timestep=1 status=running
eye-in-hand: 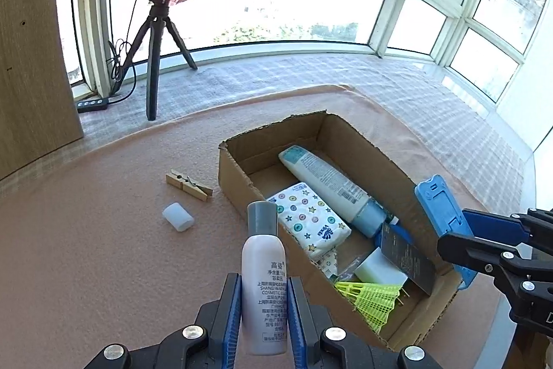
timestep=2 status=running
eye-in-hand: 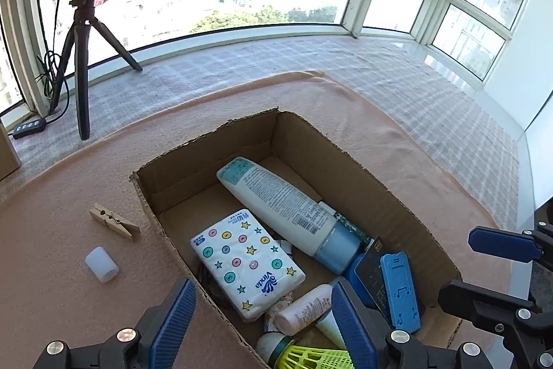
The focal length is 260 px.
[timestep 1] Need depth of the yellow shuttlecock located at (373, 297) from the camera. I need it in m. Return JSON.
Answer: {"estimate_m": 0.190}
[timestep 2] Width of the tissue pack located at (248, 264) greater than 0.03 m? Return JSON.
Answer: {"estimate": true}
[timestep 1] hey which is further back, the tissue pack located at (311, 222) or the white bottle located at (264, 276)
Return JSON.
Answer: {"estimate": "tissue pack"}
